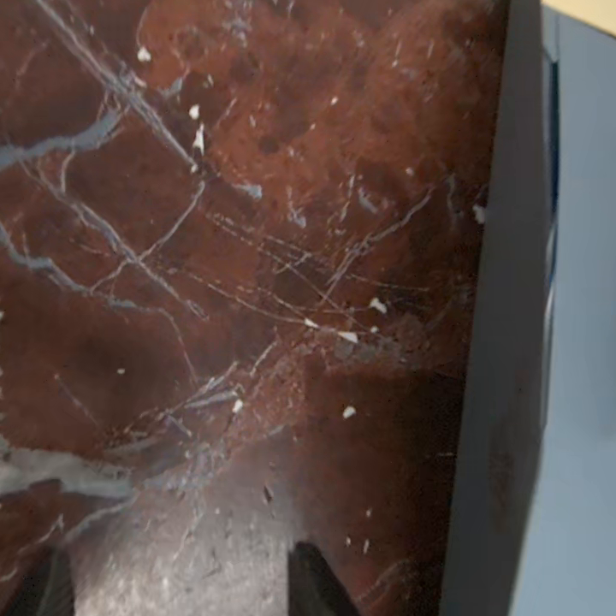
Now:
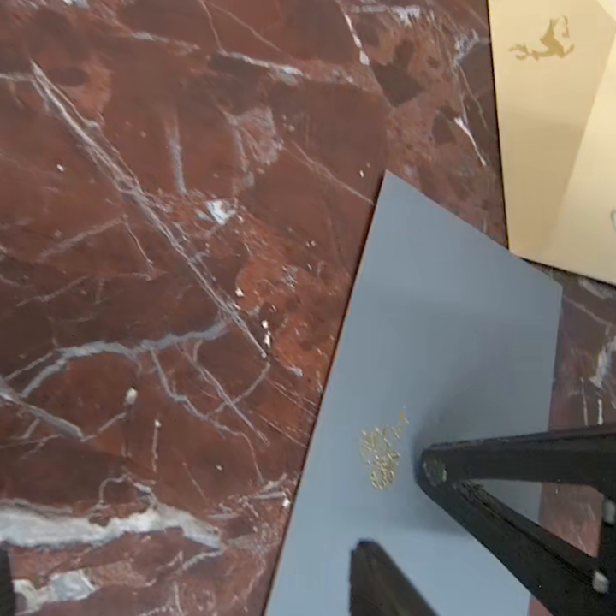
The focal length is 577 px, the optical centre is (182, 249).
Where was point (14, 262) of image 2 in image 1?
out of view
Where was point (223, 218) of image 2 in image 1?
out of view
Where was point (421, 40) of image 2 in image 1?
out of view
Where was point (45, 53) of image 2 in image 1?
out of view
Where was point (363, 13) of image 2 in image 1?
out of view
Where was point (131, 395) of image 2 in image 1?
out of view
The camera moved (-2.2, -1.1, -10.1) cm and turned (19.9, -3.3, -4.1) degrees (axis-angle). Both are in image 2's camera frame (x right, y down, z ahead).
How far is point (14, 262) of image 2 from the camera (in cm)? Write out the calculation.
In image 1: out of view, so can't triangulate
Depth by eye ≈ 20.3 cm
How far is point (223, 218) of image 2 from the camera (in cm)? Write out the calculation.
In image 1: out of view, so can't triangulate
Depth by eye ≈ 23.6 cm
